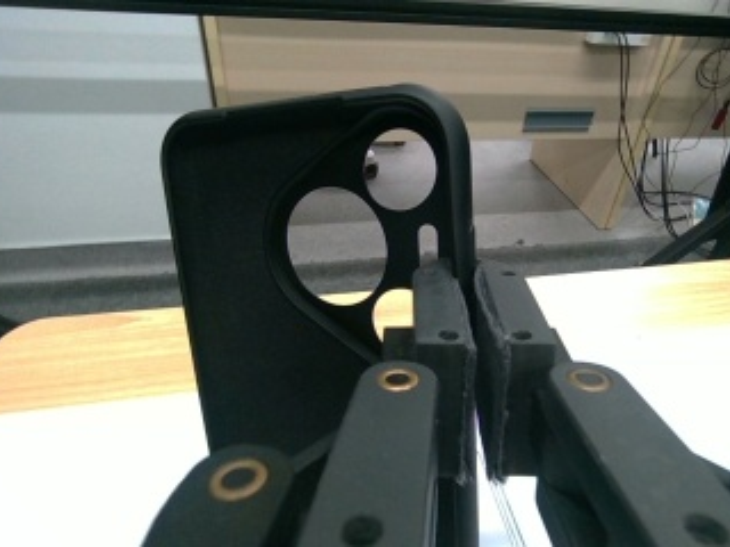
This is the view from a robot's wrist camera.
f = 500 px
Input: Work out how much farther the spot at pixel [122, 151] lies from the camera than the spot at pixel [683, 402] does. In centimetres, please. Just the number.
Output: 94.6
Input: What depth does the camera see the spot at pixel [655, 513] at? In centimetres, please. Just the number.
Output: 4.6
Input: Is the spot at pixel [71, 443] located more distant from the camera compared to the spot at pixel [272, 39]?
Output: no
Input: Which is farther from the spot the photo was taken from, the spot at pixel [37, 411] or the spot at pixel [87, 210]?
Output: spot at pixel [87, 210]
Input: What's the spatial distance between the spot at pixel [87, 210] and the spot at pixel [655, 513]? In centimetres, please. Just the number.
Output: 145.6
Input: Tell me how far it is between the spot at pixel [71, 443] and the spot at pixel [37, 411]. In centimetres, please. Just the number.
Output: 5.1
